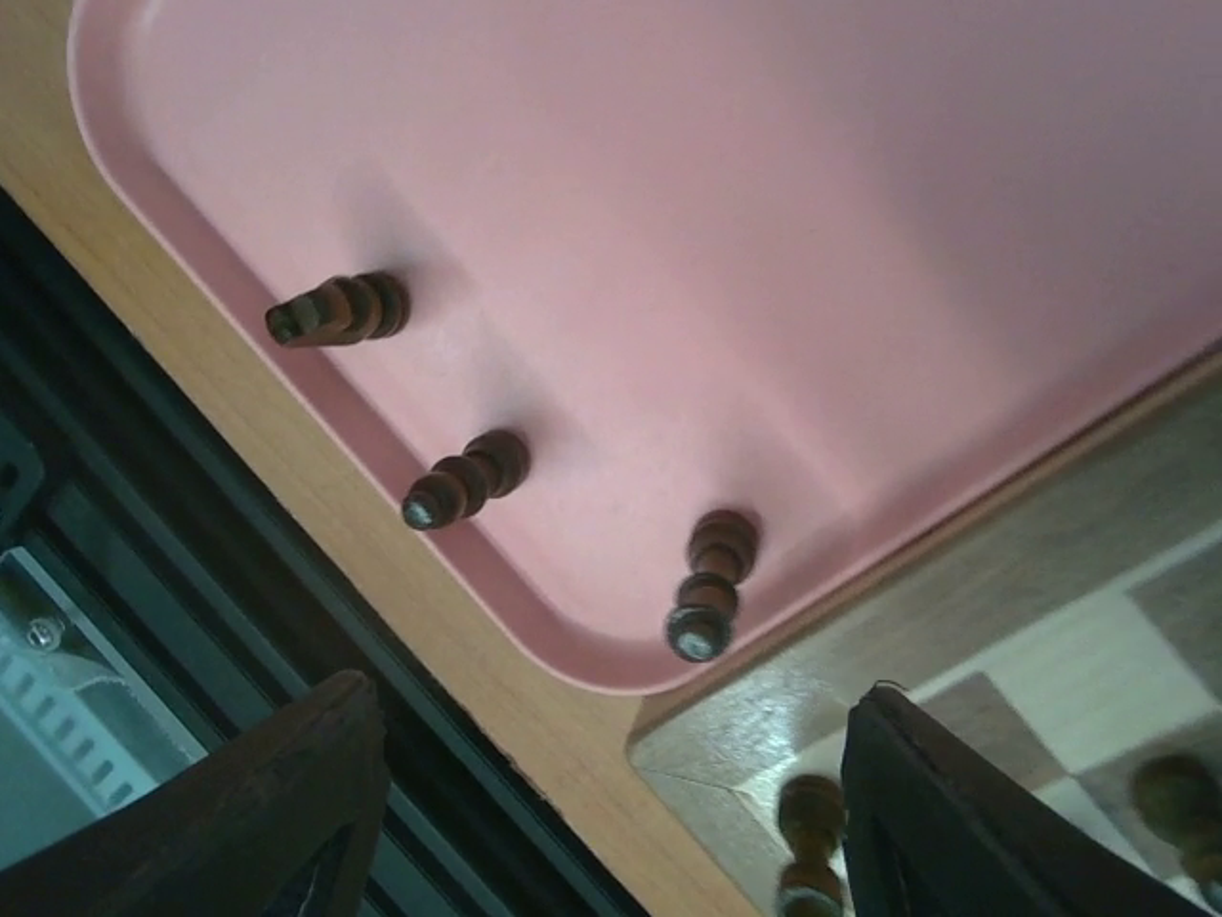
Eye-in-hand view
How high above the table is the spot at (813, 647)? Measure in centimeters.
2.5

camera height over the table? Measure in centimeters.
17.4

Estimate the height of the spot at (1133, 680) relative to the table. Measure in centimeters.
2.6

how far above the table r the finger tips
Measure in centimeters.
9.5

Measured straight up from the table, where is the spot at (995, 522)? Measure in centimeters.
2.5

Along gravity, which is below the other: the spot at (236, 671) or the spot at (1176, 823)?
spot at (236, 671)

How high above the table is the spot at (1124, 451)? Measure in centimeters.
2.5

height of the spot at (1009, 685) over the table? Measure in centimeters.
2.5

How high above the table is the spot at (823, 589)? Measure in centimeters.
1.6

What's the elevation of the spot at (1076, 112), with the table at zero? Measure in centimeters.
0.0

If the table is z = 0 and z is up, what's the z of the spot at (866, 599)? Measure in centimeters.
2.4

